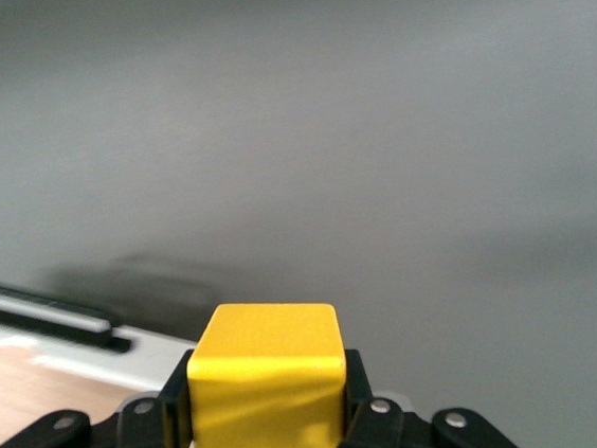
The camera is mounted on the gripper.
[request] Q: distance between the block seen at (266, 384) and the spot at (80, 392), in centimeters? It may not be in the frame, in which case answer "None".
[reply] 39.3 centimeters
